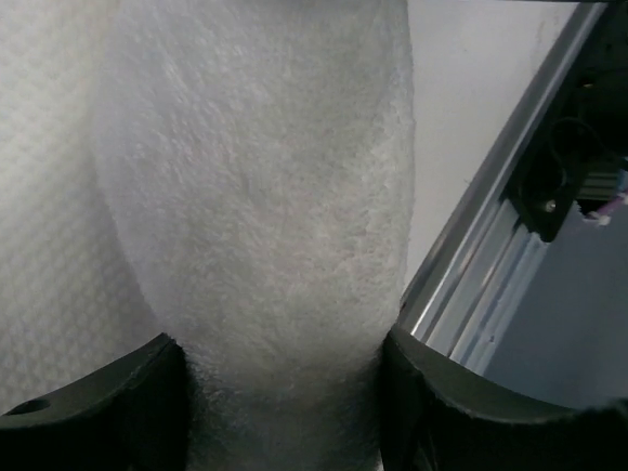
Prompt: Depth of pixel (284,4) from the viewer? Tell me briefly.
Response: I'd say 3.3 in.

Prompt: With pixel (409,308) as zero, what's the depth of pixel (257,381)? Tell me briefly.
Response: Something like -6.4 in.

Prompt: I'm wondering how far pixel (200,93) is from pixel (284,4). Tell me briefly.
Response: Approximately 0.9 in.

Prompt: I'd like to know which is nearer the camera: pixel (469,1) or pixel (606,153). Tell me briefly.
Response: I'd say pixel (469,1).

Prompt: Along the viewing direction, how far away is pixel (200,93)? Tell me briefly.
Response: Depth: 3.4 in.

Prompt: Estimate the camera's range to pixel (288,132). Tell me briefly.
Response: Pixel (288,132) sits about 3.4 in away.

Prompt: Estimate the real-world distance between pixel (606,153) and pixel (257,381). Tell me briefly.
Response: Looks like 12.4 in.

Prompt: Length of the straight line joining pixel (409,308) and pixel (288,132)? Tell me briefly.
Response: It's about 7.6 in.

